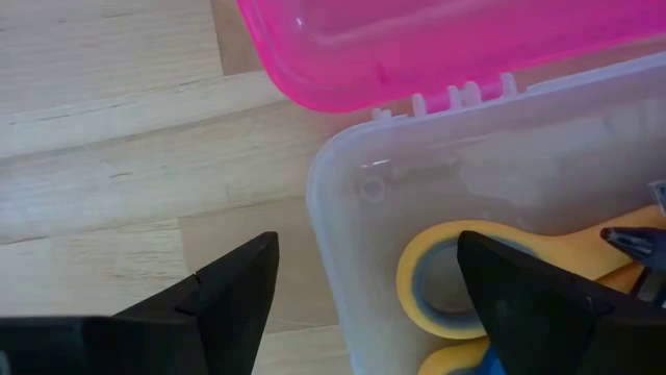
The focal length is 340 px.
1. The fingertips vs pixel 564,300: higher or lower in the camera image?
Higher.
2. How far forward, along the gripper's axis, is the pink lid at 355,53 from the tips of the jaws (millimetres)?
26 mm.
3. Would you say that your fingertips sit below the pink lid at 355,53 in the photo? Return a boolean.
True.
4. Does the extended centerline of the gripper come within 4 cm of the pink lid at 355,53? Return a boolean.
False
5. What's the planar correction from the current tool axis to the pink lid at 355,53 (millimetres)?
Left by 4 mm / up by 60 mm.
